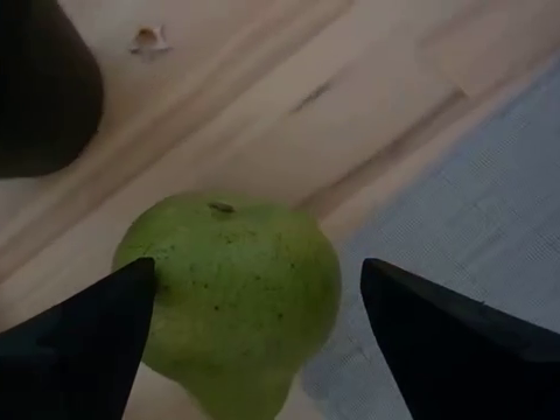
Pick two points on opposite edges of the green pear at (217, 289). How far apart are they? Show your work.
Actual span ≈ 7.4 cm
Endpoints: (127, 230), (314, 353)
Apparent span = √((314 − 127)² + (353 − 230)²) = 224 px
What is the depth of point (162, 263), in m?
0.113
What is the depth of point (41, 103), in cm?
14.1
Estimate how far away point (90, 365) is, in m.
0.067
